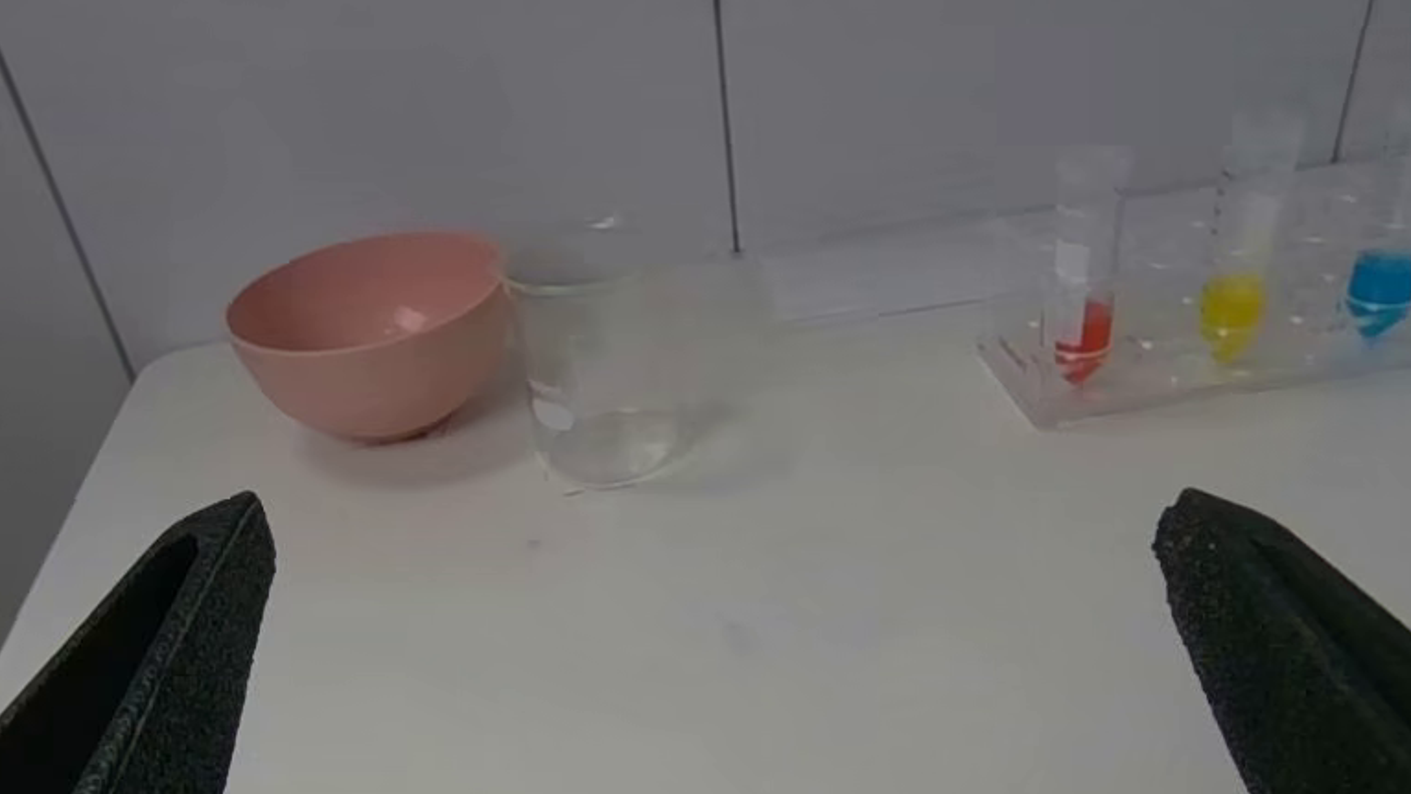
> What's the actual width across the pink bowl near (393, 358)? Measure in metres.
0.13 metres
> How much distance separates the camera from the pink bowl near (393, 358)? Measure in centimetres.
56 centimetres
